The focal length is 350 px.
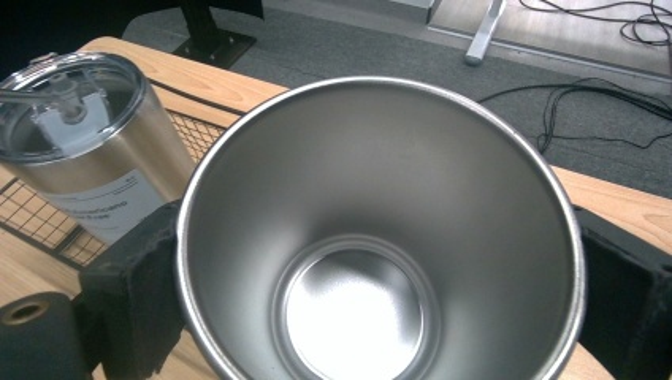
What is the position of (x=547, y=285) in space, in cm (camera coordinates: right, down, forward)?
(4.6, 2.1, 7.4)

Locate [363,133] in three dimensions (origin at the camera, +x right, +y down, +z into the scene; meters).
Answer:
(0.008, -0.016, 0.097)

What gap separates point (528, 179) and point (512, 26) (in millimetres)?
1849

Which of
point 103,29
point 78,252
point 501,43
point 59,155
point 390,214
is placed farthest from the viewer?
point 501,43

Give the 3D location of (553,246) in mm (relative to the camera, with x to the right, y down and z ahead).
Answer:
(48, 12, 75)

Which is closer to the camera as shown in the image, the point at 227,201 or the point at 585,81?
the point at 227,201

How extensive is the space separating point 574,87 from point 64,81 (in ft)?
5.34

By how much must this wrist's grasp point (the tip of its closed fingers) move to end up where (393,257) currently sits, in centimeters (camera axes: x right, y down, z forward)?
(1.2, 1.5, 0.7)

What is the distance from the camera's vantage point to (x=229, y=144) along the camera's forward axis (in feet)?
0.27

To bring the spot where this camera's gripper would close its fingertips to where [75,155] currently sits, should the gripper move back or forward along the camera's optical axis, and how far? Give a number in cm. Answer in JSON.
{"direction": "forward", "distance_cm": 6.1}

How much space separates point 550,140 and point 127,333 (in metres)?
1.41

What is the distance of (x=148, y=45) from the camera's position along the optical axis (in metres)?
1.60

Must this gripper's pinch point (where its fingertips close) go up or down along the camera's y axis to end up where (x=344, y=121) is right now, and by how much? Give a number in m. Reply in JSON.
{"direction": "up", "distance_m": 0.027}

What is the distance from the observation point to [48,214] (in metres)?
0.34

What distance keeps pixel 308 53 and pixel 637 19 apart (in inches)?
59.71

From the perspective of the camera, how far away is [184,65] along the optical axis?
470 mm

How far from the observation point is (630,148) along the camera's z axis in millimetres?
1172

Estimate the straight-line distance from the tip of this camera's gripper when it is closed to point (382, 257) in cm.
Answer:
1.9

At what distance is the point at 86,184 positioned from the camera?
185 mm

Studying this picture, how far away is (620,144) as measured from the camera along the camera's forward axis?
1182mm

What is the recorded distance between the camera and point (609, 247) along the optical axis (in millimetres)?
67

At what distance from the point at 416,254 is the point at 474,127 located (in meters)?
0.05

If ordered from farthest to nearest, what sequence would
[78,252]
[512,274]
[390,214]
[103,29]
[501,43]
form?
[501,43] → [103,29] → [78,252] → [390,214] → [512,274]

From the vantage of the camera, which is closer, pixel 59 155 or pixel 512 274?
pixel 512 274

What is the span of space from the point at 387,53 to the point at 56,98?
4.819 feet

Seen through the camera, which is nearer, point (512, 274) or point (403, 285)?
point (512, 274)

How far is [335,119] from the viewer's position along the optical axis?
0.307 feet
